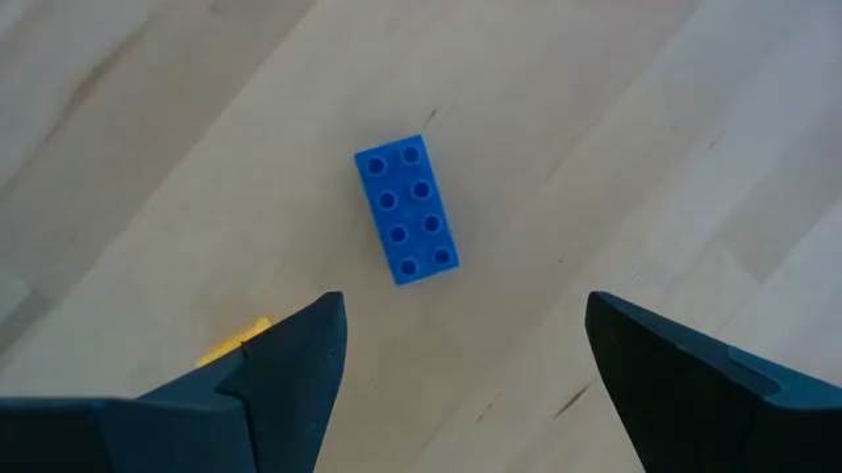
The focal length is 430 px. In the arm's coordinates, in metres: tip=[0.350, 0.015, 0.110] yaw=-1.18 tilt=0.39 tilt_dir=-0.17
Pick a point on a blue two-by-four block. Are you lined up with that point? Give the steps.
Blue two-by-four block: pixel (408, 209)
Going straight down, the gripper lands at: (406, 278)
Gap right in the picture ≈ 0.001 m
Gap up in the picture ≈ 0.032 m
Picture right, in the arm's axes = (cos(yaw), sin(yaw)) = (cos(-1.18), sin(-1.18)) = (0.381, -0.925)
Picture up, in the arm's axes = (-sin(yaw), cos(yaw)) = (0.925, 0.381)
Move = gap right × picture right + gap up × picture up = 0.001 × (0.381, -0.925) + 0.032 × (0.925, 0.381) = (0.030, 0.011) m
Goal = tip + move = (0.350, 0.015) + (0.030, 0.011) = (0.380, 0.026) m
Length of the move = √(0.030² + 0.011²) = 0.032 m
Lined up (within 0.02 m)? 0.032 ≥ 0.02, so no
